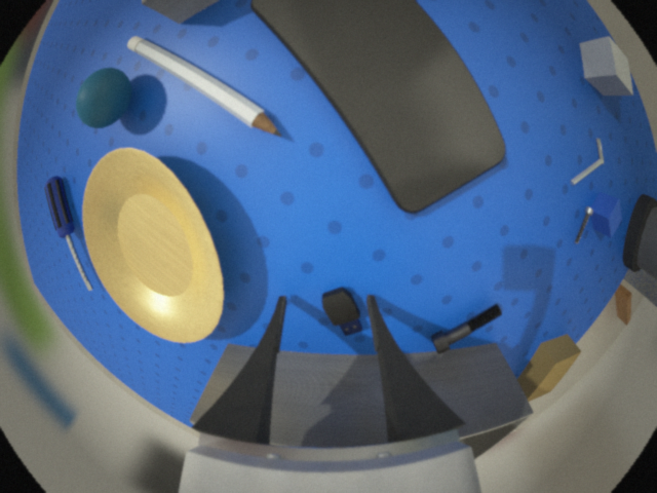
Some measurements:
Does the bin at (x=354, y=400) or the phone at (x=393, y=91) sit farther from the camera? the bin
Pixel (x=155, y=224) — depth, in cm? 12.1 cm
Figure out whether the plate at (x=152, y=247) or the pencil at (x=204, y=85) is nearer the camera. the pencil
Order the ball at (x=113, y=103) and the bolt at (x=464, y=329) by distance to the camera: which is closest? the ball
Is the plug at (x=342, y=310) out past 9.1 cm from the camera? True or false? true
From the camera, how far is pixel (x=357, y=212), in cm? 11.5 cm
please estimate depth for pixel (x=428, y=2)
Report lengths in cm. 6.5 cm
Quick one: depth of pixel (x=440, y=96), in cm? 8.2 cm
